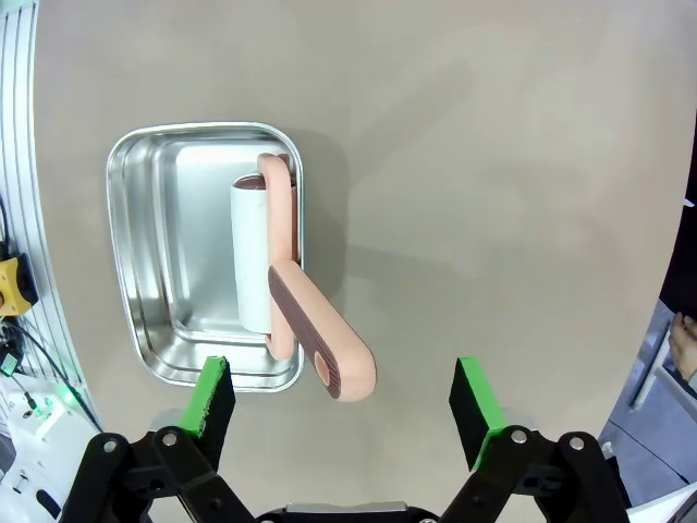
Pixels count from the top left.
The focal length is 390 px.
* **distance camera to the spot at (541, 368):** 13.5 in
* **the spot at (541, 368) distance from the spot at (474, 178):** 7.9 in
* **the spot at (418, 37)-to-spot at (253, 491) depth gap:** 6.5 in
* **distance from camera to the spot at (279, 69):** 9.7 in
